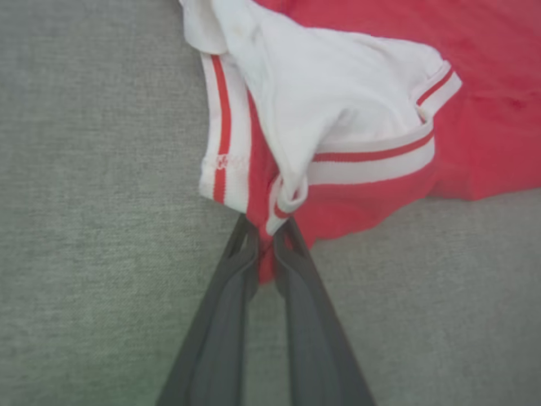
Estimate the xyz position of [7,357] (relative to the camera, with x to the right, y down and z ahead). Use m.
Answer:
(-0.094, 0.055, 0.098)

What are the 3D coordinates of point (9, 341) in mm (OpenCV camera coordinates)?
(-94, 50, 99)

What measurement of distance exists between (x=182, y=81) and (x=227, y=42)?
0.140 ft

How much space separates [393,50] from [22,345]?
0.668 feet

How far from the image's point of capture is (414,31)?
0.615 feet

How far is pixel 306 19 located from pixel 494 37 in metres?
0.162

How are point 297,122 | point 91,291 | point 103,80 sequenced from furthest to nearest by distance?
point 103,80
point 91,291
point 297,122

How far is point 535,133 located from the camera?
0.166 metres

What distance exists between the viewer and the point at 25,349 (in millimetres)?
99

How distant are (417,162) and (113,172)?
0.419 feet

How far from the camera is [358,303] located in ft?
0.410

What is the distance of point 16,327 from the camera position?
0.101 m

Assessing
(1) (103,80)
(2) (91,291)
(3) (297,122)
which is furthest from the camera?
(1) (103,80)

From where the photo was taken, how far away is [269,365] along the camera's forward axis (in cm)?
11.3

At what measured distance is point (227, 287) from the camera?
7.0cm

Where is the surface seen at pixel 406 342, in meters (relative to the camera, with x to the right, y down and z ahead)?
(0.062, 0.064, 0.125)

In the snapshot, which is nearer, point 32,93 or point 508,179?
point 32,93

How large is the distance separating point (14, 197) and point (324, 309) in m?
0.130

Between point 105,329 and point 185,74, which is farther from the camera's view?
point 185,74

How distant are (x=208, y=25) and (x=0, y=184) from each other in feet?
0.372

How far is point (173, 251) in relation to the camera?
11.7cm

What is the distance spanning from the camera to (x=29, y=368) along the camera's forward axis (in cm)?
9.8

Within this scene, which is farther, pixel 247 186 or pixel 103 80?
pixel 103 80
